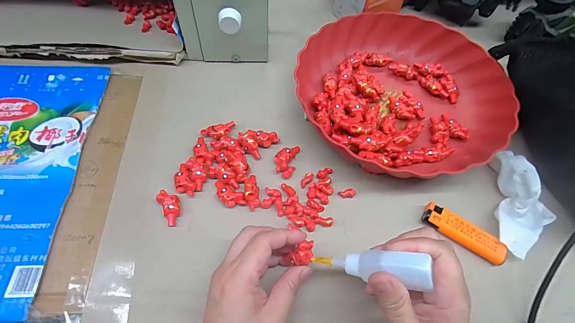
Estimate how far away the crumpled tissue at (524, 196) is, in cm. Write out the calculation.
Endpoints: (497, 154), (534, 244)
Real span ≈ 10.0 cm
Span in the image = √((534 - 497)² + (244 - 154)²) = 97 px
Focal length ≈ 310 px
Depth = focal length · real span / span in the image = 310 · 10.0 / 97 = 32.0 cm
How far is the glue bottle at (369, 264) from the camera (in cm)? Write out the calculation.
Endpoints: (311, 261), (432, 273)
Real span ≈ 9.1 cm
Span in the image = √((432 - 311)² + (273 - 261)²) = 122 px
Depth = focal length · real span / span in the image = 310 · 9.1 / 122 = 23.1 cm
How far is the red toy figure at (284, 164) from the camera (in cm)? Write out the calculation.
Endpoints: (295, 146), (286, 179)
Real span ≈ 3.8 cm
Span in the image = √((295 - 286)² + (179 - 146)²) = 34 px
Depth = focal length · real span / span in the image = 310 · 3.8 / 34 = 34.6 cm
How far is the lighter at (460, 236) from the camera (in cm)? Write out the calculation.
Endpoints: (424, 209), (506, 257)
Real span ≈ 9.4 cm
Span in the image = √((506 - 424)² + (257 - 209)²) = 95 px
Depth = focal length · real span / span in the image = 310 · 9.4 / 95 = 30.7 cm
